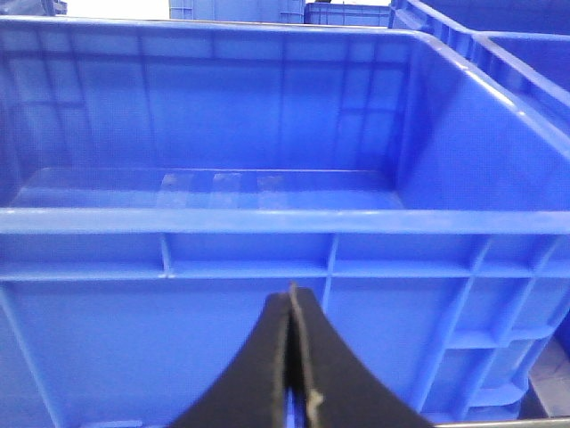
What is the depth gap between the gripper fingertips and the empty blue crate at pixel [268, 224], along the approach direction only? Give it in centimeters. 5.5 cm
